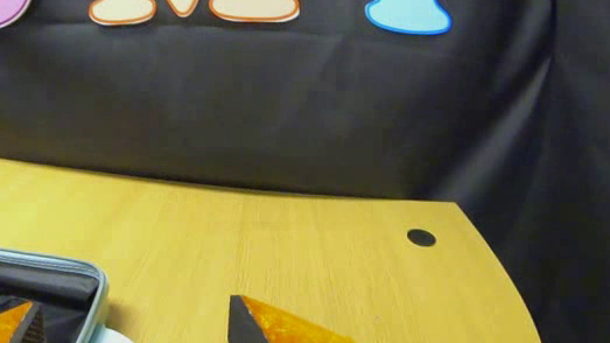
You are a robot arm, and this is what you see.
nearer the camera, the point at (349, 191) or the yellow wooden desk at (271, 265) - The yellow wooden desk at (271, 265).
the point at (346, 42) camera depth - 61.9 cm.
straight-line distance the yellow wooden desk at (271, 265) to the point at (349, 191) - 28.9 cm.
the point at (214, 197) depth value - 65.9 cm.
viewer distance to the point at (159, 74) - 56.7 cm.
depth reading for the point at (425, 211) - 76.2 cm.
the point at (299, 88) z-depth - 63.4 cm.
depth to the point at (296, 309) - 44.6 cm.
